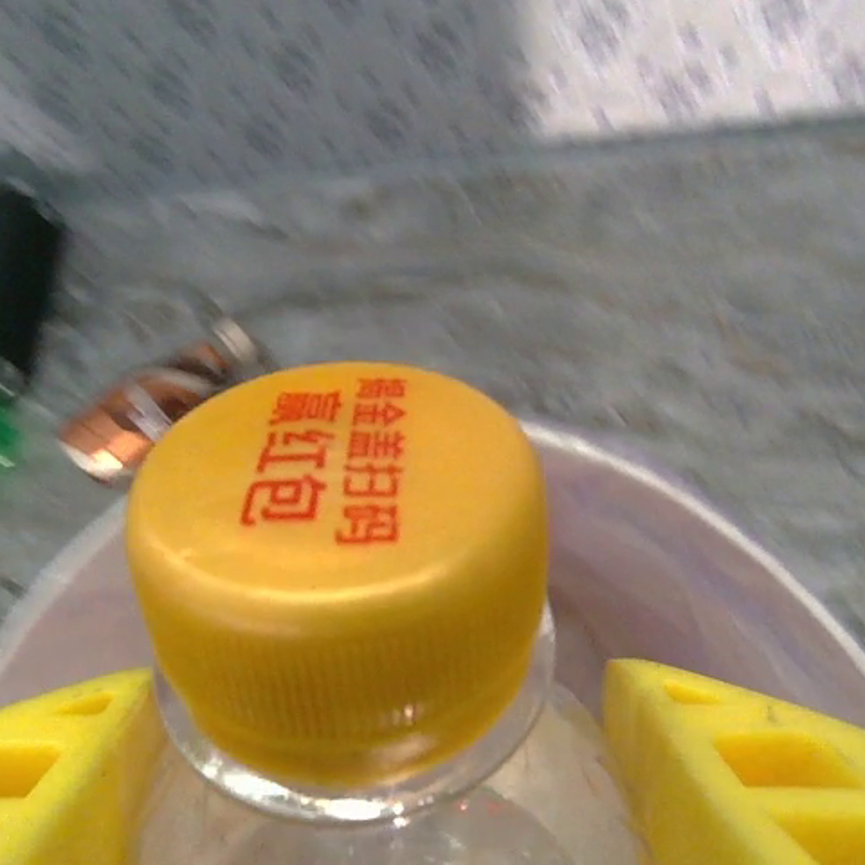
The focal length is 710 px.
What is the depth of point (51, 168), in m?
0.708
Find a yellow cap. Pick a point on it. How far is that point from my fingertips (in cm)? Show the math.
Where the fingertips would meet: pixel (383, 699), depth ~ 9.3 cm
Yellow cap: pixel (339, 541), depth ~ 6.7 cm
Forward = object depth - fingertip depth = 6.7 - 9.3 = -2.6 cm
Right of the fingertips ~ -0.4 cm
Down from the fingertips ~ -2.5 cm
Straight-line distance = sqrt(forward**2 + right**2 + down**2) = sqrt((-2.6)**2 + (-0.4)**2 + (-2.5)**2) = 3.6 cm
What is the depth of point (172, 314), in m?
0.630
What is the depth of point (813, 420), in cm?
44.7
